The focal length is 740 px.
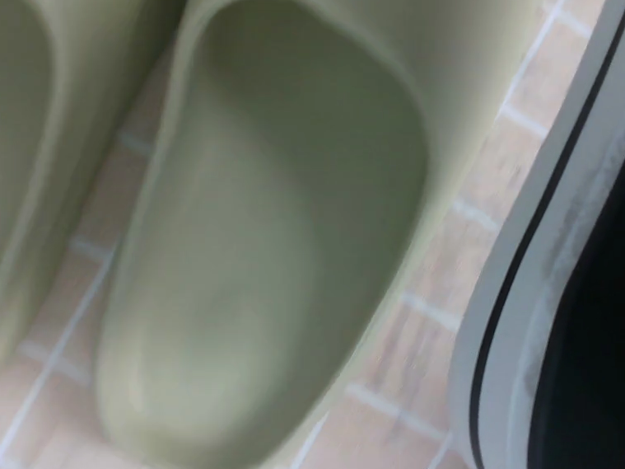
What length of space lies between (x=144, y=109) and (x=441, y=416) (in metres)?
0.159

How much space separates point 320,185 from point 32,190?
0.296 ft

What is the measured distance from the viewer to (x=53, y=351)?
0.913ft

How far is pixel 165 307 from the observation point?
0.257m

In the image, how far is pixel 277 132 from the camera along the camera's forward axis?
0.255m

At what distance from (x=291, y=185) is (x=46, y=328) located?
0.102m

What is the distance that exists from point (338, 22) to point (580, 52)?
5.10 inches

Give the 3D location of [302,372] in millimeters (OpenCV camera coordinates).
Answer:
(-3, 47, 258)

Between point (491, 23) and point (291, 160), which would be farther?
point (291, 160)

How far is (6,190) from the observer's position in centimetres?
25.9

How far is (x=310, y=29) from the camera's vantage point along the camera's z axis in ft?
0.828

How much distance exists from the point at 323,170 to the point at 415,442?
4.44 inches

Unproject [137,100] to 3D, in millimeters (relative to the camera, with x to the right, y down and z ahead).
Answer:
(-61, -47, 270)

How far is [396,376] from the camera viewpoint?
0.285m

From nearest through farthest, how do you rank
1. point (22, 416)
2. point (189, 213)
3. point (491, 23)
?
point (491, 23)
point (189, 213)
point (22, 416)

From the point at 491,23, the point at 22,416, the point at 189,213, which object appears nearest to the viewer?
the point at 491,23

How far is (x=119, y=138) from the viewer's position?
0.272 metres

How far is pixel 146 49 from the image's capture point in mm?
244

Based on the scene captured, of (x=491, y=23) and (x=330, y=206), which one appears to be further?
(x=330, y=206)

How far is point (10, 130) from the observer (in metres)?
0.258

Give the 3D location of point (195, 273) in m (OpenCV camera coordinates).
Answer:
(-0.039, 0.013, 0.256)

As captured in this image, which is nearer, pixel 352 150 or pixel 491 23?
pixel 491 23
